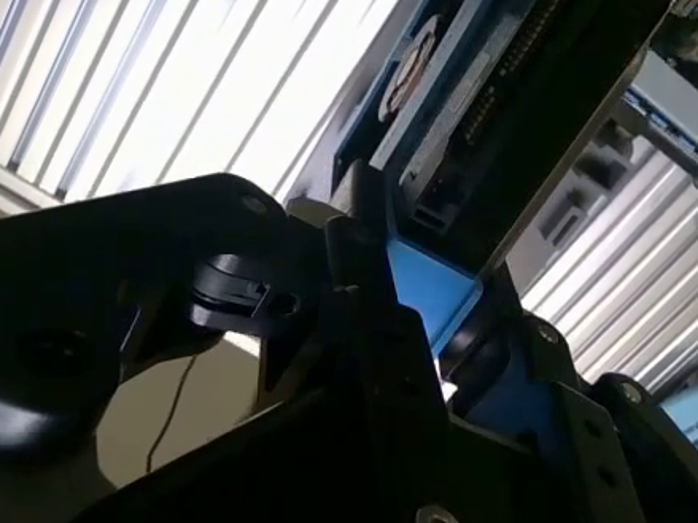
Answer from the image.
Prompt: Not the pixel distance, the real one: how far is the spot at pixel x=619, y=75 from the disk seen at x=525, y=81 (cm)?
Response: 1.8 cm

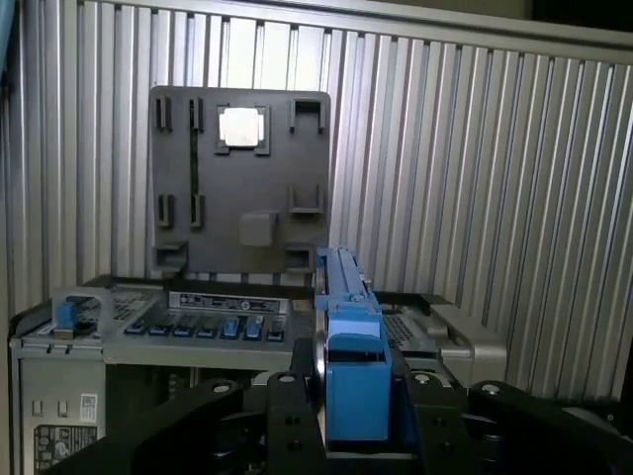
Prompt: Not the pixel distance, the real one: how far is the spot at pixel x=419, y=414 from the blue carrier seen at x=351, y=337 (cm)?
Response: 3.8 cm

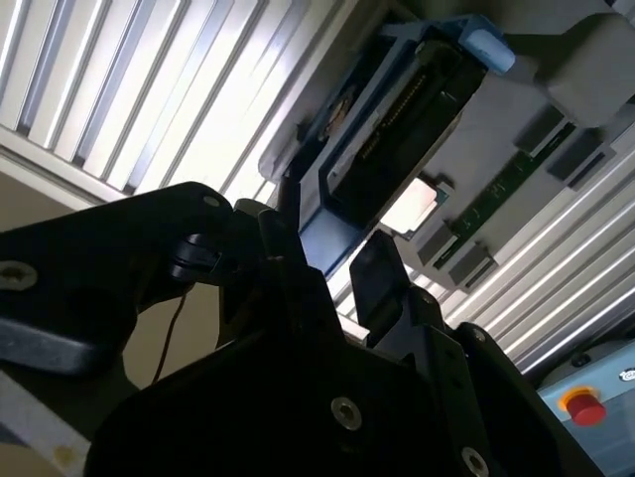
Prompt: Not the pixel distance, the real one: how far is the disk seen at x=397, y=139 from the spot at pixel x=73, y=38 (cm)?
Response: 24.1 cm

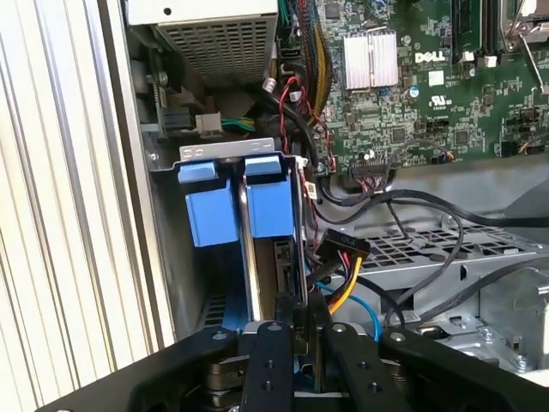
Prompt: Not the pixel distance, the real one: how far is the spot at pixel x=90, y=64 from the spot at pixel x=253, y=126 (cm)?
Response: 17.5 cm

